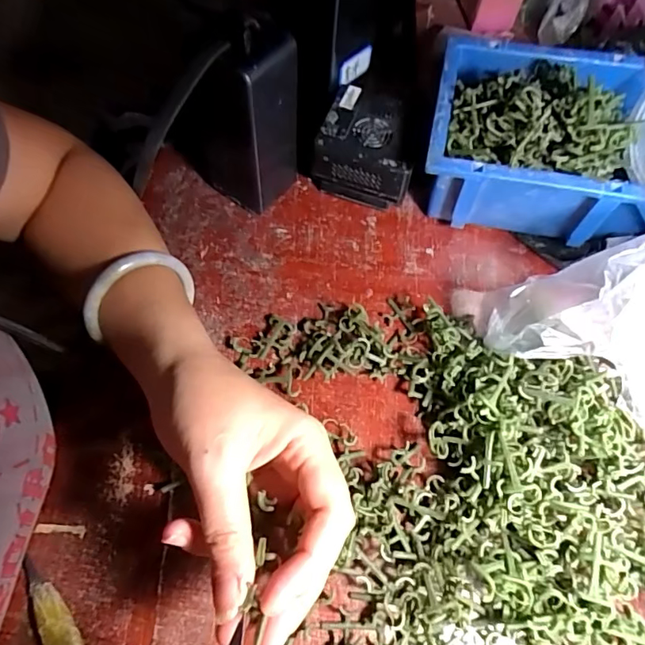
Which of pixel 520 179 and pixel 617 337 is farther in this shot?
pixel 520 179

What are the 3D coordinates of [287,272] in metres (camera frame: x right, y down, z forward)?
(-0.027, -0.038, 0.376)

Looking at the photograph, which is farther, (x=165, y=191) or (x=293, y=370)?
(x=165, y=191)

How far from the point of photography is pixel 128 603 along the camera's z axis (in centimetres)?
27.5

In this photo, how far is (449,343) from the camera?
1.084ft

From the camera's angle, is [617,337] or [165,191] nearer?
[617,337]

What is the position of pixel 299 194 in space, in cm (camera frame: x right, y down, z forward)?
(-1.9, -10.6, 40.8)

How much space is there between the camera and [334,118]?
0.381m

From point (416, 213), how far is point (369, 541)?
0.250 meters

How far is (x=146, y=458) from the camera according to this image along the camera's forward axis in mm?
310

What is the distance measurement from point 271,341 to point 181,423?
0.128m

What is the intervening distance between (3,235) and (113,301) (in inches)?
4.58

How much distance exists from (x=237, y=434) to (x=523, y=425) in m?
0.170

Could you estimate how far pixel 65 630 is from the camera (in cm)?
26.1

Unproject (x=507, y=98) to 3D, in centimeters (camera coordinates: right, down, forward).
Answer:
(12.7, -15.4, 33.9)

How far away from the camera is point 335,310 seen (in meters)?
0.359

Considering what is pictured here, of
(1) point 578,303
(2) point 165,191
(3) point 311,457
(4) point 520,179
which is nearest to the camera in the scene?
(3) point 311,457

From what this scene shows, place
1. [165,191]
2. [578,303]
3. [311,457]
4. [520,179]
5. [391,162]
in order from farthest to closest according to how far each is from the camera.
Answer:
[165,191], [391,162], [520,179], [578,303], [311,457]

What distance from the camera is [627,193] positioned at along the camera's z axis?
316mm

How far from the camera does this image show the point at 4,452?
234mm

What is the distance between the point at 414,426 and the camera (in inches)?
12.88

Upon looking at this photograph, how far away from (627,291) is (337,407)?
0.617ft

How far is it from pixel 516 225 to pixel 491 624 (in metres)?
0.275
